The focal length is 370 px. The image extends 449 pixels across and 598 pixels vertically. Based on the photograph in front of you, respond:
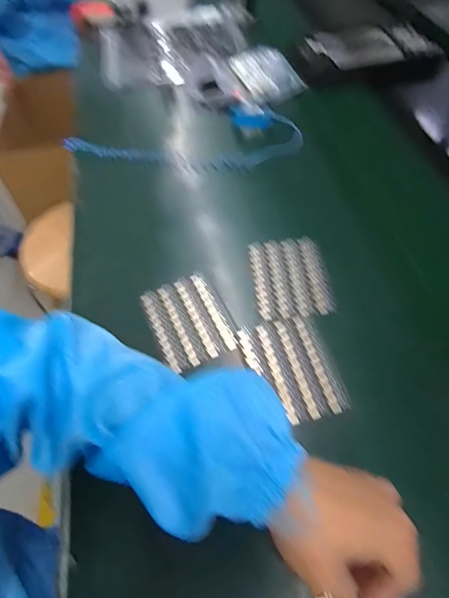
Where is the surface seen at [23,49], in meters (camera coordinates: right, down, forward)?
(-0.549, -0.681, 0.994)

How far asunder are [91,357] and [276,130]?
453 millimetres

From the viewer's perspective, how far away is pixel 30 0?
94.0 centimetres

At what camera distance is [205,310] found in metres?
0.39

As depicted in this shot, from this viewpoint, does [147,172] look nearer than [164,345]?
No

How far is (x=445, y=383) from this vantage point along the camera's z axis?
1.423 ft

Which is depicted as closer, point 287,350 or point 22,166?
point 287,350

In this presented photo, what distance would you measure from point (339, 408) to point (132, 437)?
0.613 ft

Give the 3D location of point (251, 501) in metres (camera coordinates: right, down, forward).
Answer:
(0.016, 0.119, 0.215)

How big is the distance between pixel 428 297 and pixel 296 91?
39.2 cm

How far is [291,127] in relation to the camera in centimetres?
55.4

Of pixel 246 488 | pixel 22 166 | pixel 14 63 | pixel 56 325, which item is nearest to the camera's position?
pixel 246 488

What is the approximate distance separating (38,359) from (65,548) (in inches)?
6.30

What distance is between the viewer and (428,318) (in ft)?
1.54

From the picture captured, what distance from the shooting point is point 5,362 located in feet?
0.76

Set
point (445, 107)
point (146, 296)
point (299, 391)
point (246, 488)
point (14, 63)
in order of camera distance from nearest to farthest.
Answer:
1. point (246, 488)
2. point (299, 391)
3. point (146, 296)
4. point (445, 107)
5. point (14, 63)

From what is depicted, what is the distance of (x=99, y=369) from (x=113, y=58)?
25.26 inches

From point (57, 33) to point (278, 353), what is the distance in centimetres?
114.7

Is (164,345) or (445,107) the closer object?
(164,345)

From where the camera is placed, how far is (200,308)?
39.5cm

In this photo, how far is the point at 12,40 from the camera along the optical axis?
972mm

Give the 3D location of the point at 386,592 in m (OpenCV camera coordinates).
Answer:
(0.101, 0.183, 0.230)

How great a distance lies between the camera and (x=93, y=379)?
0.810 ft
